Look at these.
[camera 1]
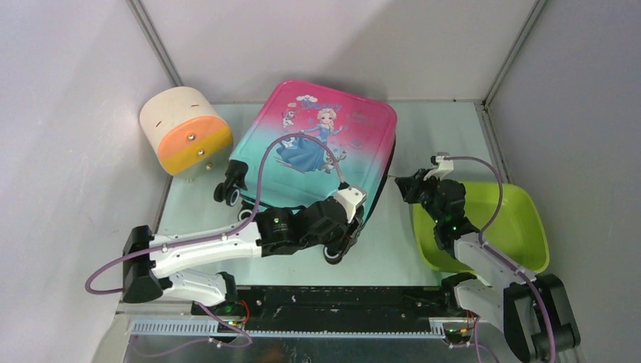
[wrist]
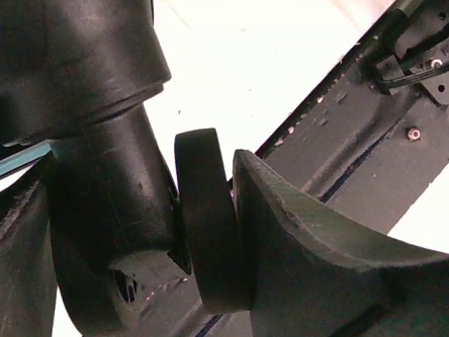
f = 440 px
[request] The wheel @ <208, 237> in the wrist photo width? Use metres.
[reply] Maybe 0.014 meters.
